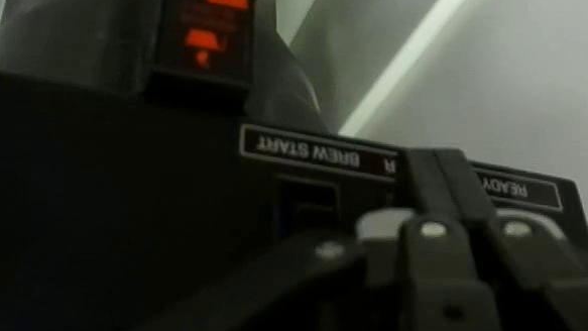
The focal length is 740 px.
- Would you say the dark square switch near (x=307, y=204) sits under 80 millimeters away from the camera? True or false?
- False.
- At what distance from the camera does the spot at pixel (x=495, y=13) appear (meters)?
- Depth: 0.380 meters.
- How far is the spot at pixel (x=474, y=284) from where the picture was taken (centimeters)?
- 10.5 centimeters or so.
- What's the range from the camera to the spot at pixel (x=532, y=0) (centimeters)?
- 35.1 centimeters.
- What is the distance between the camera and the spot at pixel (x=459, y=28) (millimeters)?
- Depth: 413 millimeters.
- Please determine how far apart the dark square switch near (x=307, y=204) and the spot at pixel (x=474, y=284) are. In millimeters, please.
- I'd say 69 millimeters.
